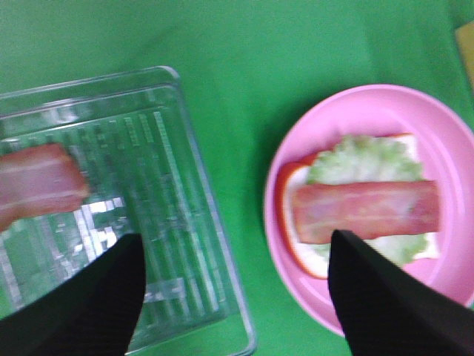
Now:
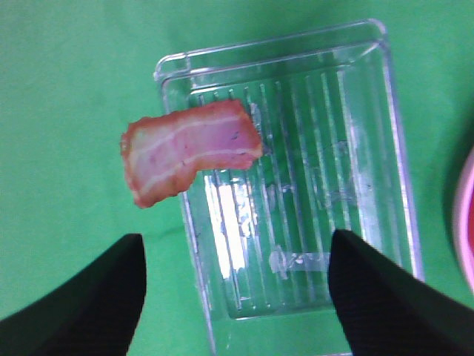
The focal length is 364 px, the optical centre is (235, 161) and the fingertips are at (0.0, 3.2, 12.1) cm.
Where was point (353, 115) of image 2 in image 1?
[174, 150]
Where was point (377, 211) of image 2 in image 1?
[208, 234]
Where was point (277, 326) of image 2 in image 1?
out of view
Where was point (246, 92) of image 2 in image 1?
[66, 135]
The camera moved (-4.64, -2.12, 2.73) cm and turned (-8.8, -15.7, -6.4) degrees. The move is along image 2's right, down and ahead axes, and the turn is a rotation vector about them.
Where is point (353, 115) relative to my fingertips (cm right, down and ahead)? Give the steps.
In image 1: (174, 150)
Lens distortion: small
With the camera's turn undone = (174, 150) rotated by (8.8, 15.7, 6.4) degrees = (279, 92)
Disparity in x = 279 - 353 = -74 px
Pixels from centre = 279 - 235 = 44 px
Depth = (focal length * move right - pixels from centre * move ahead) / disparity = (364 * (-4.64) - 44 * 2.73) / (-74) = (-1688.96 - 120.12) / (-74) = -1809.08 / (-74) = 24.4 cm
Right of the camera = (x - centre x) * depth / focal length = (353 - 235) * 24.4 / 364 = 7.9 cm
Down from the camera = (y - centre y) * depth / focal length = (115 - 161) * 24.4 / 364 = -3.1 cm
Offset = (right, down, depth) - fingertips = (7.9, -3.1, 24.4) - (0.0, 3.2, 12.1) = (7.9, -6.3, 12.3) cm
Would the fingertips close on that exact spot? no
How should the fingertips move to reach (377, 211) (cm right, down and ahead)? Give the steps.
In image 1: (208, 234)
Lens distortion: small
With the camera's turn undone = (208, 234) rotated by (8.8, 15.7, 6.4) degrees = (303, 180)
Disparity in x = 303 - 377 = -74 px
Pixels from centre = 303 - 235 = 68 px
Depth = (focal length * move right - pixels from centre * move ahead) / disparity = (364 * (-4.64) - 68 * 2.73) / (-74) = (-1688.96 - 185.64) / (-74) = -1874.6 / (-74) = 25.3 cm
Right of the camera = (x - centre x) * depth / focal length = (377 - 235) * 25.3 / 364 = 9.9 cm
Down from the camera = (y - centre y) * depth / focal length = (211 - 161) * 25.3 / 364 = 3.5 cm
Offset = (right, down, depth) - fingertips = (9.9, 3.5, 25.3) - (0.0, 3.2, 12.1) = (9.9, 0.3, 13.2) cm
Would the fingertips close on that exact spot? no
